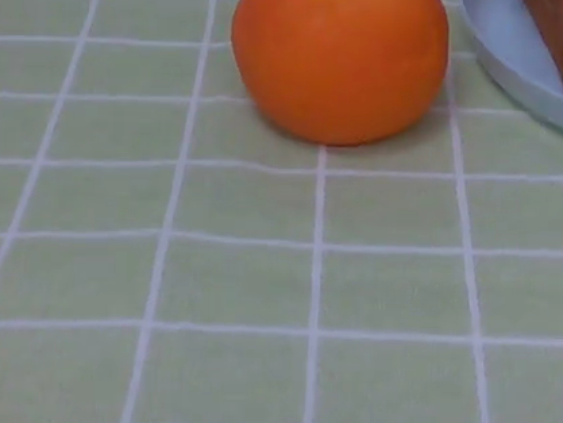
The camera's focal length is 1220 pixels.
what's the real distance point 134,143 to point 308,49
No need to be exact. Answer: Between point 134,143 and point 308,49, the distance is 0.07m.
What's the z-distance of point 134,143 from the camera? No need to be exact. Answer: Point 134,143 is at a depth of 0.42m.
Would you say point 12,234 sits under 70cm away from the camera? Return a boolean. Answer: True
